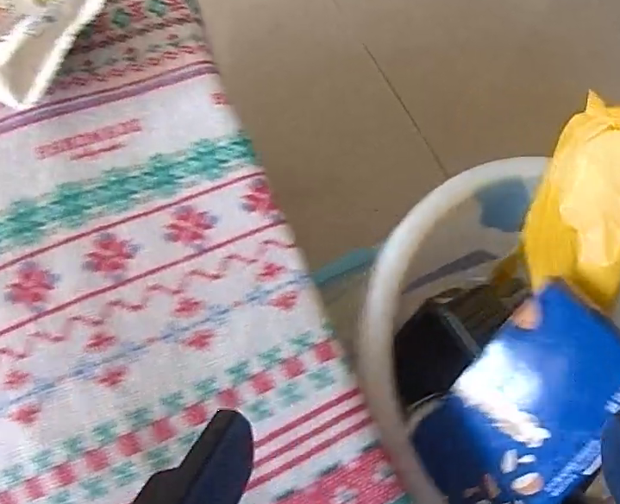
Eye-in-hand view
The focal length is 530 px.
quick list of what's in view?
A patterned cloth, a white-rimmed bin holding a shiny blue packet or box, a crumpled yellow plastic item and some dark items, and part of a dark gripper.
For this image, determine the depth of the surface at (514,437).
approximately 16.4 cm
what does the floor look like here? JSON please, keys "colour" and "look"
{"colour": "beige-grey", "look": "smooth, with a thin straight seam like tile"}
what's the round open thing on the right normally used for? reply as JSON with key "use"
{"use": "holding rubbish or other loose items"}
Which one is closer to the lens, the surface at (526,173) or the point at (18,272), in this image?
the point at (18,272)
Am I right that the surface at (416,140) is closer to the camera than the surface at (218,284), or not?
no
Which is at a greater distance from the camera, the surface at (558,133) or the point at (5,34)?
the surface at (558,133)
